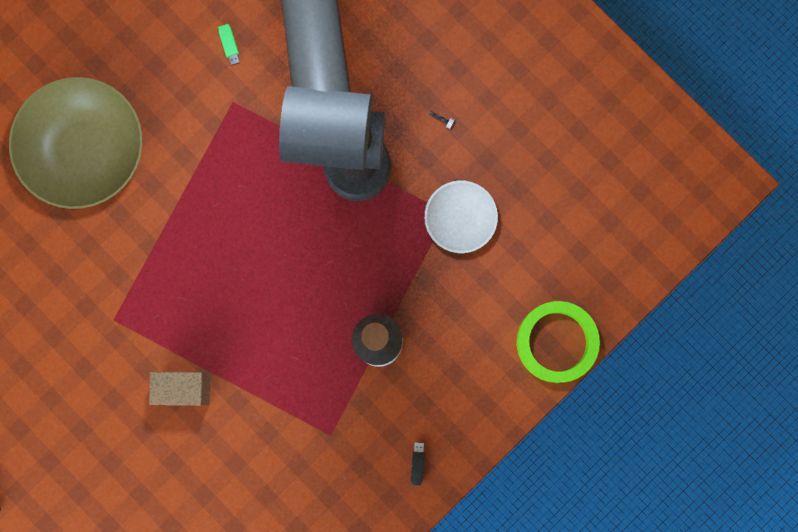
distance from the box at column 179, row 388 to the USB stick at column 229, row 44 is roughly 1.5 feet
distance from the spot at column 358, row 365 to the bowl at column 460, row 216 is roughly 0.8 feet
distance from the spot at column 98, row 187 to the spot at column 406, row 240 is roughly 1.3 feet
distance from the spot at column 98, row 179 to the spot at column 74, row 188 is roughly 0.1 feet
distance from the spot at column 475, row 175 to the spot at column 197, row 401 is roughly 1.5 feet
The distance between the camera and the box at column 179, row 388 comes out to 4.8 feet.
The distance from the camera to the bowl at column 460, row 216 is 5.1 feet.
